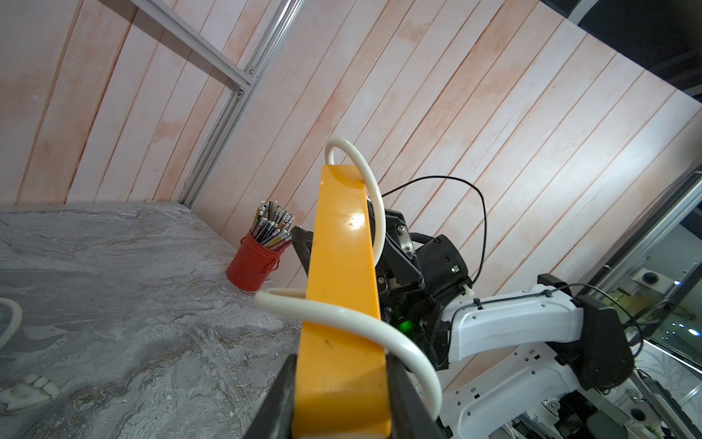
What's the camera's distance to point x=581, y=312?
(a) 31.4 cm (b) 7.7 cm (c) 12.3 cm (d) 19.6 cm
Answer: (a) 31.4 cm
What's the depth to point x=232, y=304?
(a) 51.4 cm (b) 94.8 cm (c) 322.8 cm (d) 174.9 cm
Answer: (a) 51.4 cm
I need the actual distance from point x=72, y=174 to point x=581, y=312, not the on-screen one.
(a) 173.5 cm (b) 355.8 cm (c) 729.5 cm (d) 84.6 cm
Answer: (d) 84.6 cm
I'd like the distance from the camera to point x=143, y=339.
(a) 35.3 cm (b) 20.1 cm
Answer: (a) 35.3 cm
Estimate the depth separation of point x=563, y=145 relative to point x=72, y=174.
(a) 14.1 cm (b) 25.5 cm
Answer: (a) 14.1 cm
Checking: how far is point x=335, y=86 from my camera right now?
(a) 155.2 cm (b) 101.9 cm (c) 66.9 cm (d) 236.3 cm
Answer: (c) 66.9 cm
